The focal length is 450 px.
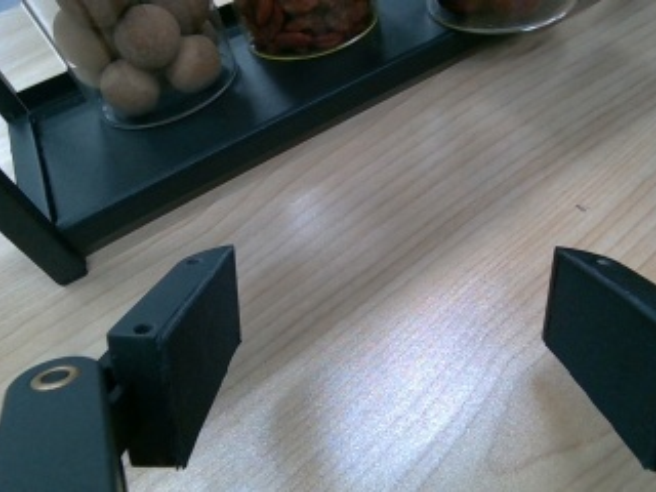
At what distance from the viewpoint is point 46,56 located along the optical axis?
17.60 inches

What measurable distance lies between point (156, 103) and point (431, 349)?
237 mm

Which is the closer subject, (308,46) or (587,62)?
(587,62)

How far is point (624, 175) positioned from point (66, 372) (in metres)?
0.23

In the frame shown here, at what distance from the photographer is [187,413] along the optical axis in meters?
0.08

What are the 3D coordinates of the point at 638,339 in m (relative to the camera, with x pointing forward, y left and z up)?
(0.070, -0.051, -0.015)

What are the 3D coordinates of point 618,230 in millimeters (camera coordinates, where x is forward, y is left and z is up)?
(185, -126, 7)

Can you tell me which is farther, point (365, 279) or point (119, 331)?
point (365, 279)

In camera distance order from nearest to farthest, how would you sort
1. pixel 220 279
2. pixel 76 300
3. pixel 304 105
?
pixel 220 279 → pixel 76 300 → pixel 304 105

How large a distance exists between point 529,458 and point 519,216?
0.11 metres

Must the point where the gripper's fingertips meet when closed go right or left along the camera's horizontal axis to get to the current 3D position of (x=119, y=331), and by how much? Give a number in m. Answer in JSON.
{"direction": "left", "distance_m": 0.049}

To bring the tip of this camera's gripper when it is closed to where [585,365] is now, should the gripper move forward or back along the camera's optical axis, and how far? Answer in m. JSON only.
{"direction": "back", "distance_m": 0.026}

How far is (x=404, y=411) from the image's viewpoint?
157 mm

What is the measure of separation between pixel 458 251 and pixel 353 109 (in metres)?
0.13

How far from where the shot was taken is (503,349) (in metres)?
0.16

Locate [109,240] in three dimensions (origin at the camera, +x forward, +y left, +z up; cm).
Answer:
(25.1, 12.0, 0.3)

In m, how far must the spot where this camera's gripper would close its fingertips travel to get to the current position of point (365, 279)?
0.09

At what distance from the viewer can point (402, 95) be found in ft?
0.93

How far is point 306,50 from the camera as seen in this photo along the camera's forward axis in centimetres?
32.2

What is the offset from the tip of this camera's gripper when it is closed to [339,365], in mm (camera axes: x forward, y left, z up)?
(61, 11, -39)

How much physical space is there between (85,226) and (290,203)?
0.11m

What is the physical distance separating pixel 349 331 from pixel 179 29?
21.6cm

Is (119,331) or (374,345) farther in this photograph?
(374,345)

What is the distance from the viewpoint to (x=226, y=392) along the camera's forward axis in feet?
0.58

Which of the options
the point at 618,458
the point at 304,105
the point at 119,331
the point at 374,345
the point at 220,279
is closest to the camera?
the point at 119,331

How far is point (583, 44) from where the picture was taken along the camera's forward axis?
281mm

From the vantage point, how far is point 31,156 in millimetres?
296
